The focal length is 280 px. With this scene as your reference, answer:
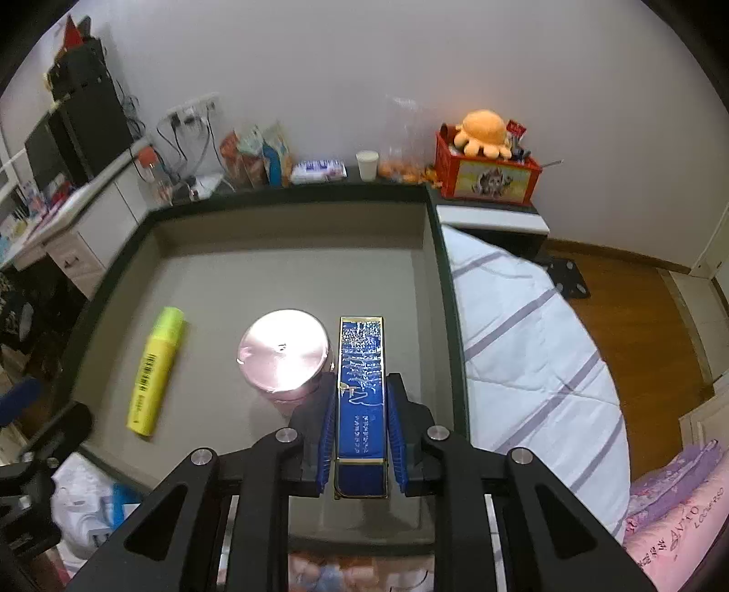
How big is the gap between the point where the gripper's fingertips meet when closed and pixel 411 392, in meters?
0.05

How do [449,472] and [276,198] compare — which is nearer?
[449,472]

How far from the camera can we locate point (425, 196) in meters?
0.21

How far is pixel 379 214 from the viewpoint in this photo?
0.23 m

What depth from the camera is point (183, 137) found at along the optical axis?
0.79 metres

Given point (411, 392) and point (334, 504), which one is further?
point (411, 392)

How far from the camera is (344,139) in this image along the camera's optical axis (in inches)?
34.31

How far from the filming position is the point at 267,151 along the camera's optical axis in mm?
775

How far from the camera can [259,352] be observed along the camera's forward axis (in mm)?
128

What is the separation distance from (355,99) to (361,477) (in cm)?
100.9

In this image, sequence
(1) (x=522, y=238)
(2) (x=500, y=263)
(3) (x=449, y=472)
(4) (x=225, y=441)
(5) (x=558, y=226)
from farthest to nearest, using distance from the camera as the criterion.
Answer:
(5) (x=558, y=226) > (1) (x=522, y=238) > (2) (x=500, y=263) > (4) (x=225, y=441) > (3) (x=449, y=472)

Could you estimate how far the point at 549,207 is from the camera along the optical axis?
1.03m

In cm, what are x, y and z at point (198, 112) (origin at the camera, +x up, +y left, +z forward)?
(74.4, 59.9, 72.4)

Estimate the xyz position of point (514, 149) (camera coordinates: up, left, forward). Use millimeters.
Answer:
(546, -520, 725)

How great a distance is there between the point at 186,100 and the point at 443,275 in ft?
3.82

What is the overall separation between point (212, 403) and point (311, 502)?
93 millimetres

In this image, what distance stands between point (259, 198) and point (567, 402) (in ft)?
0.96

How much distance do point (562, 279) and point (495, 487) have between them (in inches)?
56.00

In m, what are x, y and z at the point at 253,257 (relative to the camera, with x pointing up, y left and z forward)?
(0.051, 0.098, 0.243)

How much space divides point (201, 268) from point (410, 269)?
19.5 centimetres

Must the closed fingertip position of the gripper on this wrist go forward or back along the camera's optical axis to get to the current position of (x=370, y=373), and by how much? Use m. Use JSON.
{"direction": "back", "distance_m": 0.018}

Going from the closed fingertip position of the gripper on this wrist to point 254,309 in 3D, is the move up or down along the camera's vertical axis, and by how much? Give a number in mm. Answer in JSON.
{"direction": "up", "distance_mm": 38}

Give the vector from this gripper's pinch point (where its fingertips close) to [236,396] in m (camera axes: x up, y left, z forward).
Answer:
(-0.020, 0.083, 0.041)

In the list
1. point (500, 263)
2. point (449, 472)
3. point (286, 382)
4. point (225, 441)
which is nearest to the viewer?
point (449, 472)

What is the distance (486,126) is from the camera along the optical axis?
0.64 metres

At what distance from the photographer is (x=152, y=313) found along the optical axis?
21.3 cm

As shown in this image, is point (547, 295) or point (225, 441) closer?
point (225, 441)
